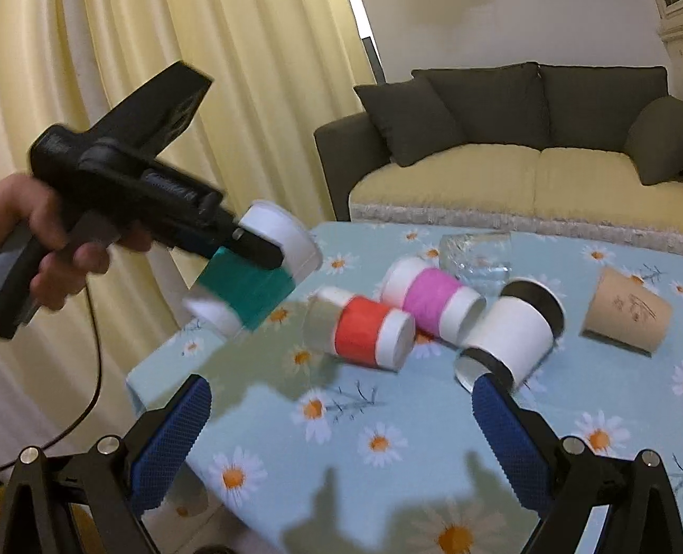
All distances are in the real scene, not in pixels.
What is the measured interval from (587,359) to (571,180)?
0.640 metres

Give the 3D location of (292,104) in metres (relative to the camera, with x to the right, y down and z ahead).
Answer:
(-0.183, -0.661, 1.104)

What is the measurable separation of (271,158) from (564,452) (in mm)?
1170

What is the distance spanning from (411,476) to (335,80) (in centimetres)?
148.7

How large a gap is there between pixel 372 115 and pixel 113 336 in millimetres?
1055

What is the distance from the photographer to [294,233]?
215 mm

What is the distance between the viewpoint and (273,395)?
30.8 centimetres

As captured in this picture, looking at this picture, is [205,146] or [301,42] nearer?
[205,146]

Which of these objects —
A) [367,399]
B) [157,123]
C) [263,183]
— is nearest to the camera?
[157,123]

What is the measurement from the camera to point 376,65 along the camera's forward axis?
1.479 m

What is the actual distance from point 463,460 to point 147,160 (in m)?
0.276

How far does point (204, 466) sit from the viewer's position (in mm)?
243

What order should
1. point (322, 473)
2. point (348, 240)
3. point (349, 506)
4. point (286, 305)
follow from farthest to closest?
point (348, 240) > point (286, 305) > point (322, 473) > point (349, 506)

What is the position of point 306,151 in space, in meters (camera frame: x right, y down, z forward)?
(-0.136, -0.489, 1.193)

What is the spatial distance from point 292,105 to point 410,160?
505mm

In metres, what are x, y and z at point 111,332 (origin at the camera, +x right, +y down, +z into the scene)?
(-0.637, 0.148, 0.723)

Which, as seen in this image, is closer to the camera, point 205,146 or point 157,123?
point 157,123

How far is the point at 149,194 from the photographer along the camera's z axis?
0.133 m

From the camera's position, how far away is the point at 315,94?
118.1 cm

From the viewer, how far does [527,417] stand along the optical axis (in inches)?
3.06

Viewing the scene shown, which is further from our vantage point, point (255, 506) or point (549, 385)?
point (549, 385)

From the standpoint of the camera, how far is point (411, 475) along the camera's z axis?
0.660 ft

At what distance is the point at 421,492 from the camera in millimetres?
187
